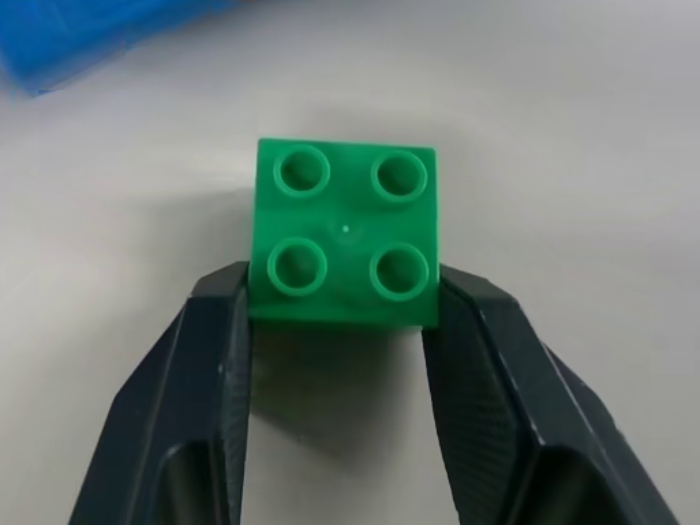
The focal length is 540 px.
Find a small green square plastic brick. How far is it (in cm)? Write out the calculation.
Location: (344, 243)
Endpoints: (254, 228), (437, 239)
Size in pixels = √((437 - 254)² + (239 - 228)²) = 183 px
Physical size ≈ 3.0 cm
Depth = focal length × physical size / size in pixels = 540 × 3.0 / 183 = 8.9 cm
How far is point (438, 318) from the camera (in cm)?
8.7
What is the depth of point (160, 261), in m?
0.10
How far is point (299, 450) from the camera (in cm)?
9.2
